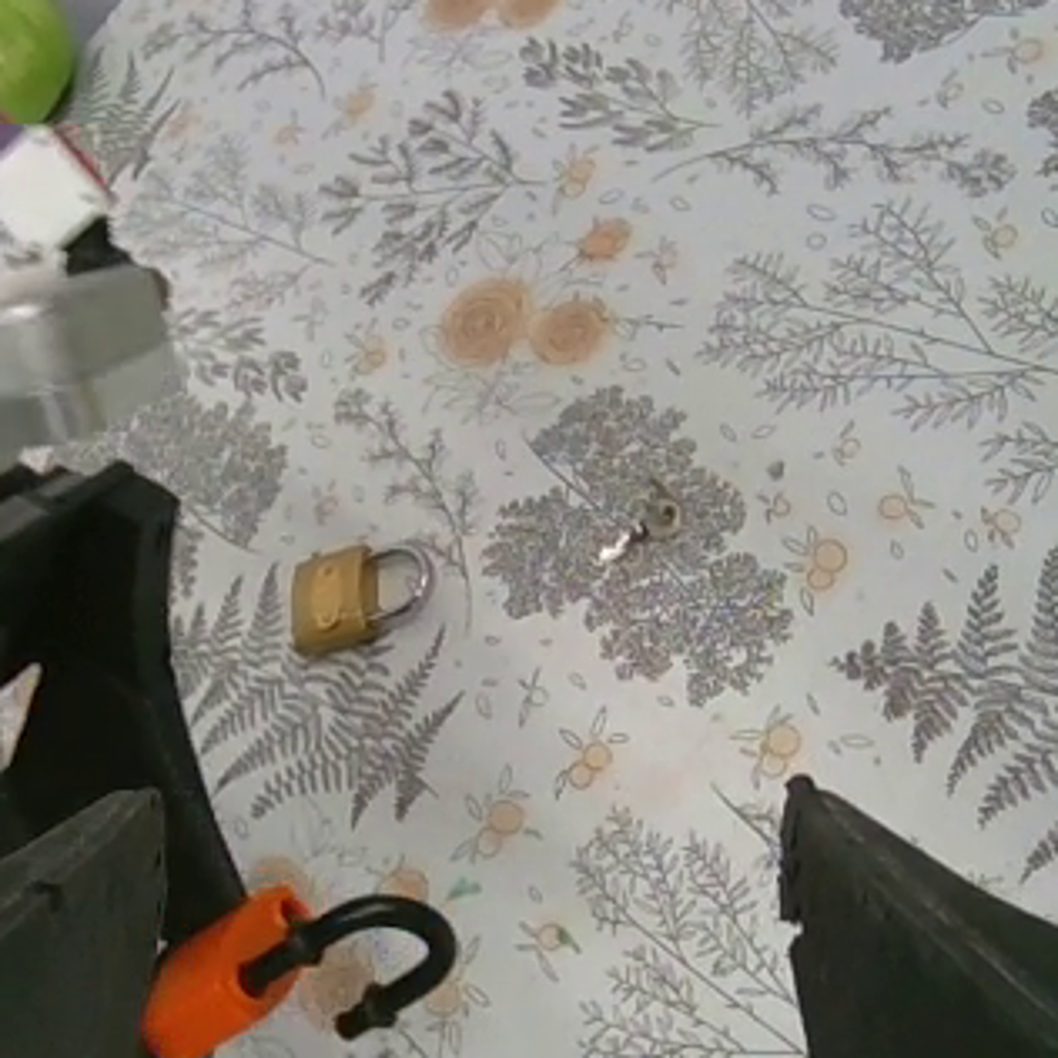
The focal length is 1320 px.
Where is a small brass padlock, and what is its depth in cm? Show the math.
Pixel: (336, 607)
Edge pixels: (292, 612), (429, 578)
Apparent span = sqrt((429 - 292)**2 + (612 - 578)**2) = 141 px
Physical span ~ 5.3 cm
Distance = focal length * physical span / apparent span = 1320 * 5.3 / 141 = 49.6 cm
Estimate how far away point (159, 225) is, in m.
0.638
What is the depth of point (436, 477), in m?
0.495
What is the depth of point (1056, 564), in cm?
37.2
